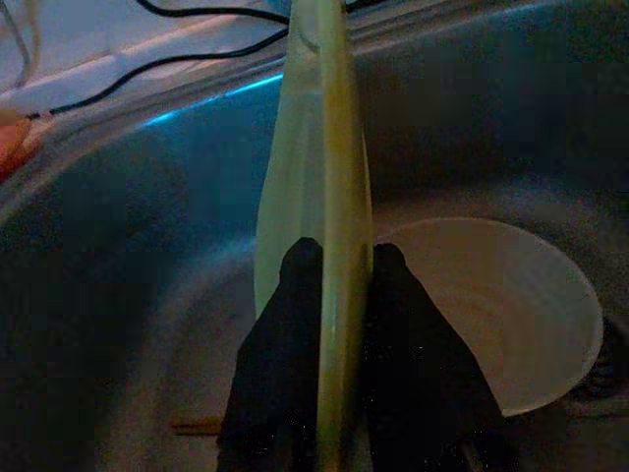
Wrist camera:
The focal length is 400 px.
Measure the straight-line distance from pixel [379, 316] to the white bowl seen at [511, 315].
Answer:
Around 24.0 cm
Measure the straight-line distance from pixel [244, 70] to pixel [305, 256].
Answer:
Around 27.9 cm
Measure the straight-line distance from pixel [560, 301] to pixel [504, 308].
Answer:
Around 3.6 cm
